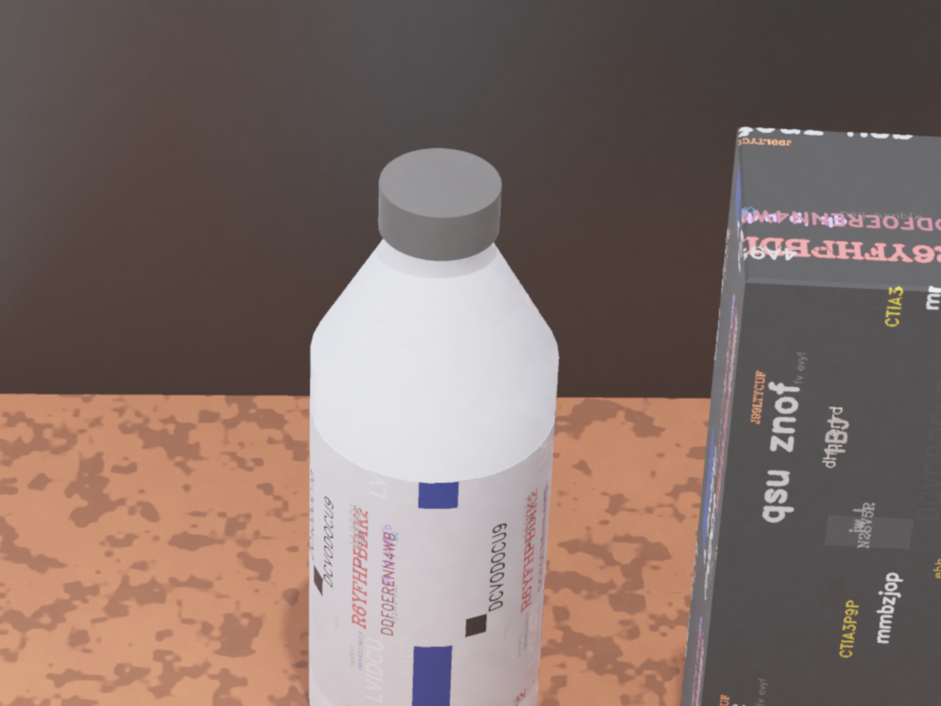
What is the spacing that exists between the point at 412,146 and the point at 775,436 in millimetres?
245

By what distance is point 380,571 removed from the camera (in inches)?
33.10

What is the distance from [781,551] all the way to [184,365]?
0.29 meters

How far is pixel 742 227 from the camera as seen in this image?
2.402 feet

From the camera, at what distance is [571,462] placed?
990 mm

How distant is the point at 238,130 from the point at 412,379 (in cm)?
16.8

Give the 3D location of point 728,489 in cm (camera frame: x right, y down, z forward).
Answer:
(5.9, 3.1, 75.1)

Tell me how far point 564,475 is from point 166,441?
0.12 m

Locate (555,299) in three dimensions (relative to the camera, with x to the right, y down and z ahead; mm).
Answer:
(26, -16, 992)

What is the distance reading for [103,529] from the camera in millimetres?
958

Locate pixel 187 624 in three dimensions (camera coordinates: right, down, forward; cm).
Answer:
(-8.0, 7.7, 92.7)

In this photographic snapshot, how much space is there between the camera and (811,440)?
742 mm

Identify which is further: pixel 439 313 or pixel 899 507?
pixel 439 313

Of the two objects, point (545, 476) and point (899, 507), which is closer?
point (899, 507)

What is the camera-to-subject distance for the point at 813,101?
0.95 metres

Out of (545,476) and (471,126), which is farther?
(471,126)

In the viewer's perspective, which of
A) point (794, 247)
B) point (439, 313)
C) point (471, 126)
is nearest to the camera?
point (794, 247)

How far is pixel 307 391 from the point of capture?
3.314 ft

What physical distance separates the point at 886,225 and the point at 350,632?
0.20 meters

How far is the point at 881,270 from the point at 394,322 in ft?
0.46

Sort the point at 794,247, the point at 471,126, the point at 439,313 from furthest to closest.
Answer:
1. the point at 471,126
2. the point at 439,313
3. the point at 794,247

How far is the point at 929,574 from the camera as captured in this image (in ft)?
2.51

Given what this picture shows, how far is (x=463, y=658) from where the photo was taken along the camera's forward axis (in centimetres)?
85.8
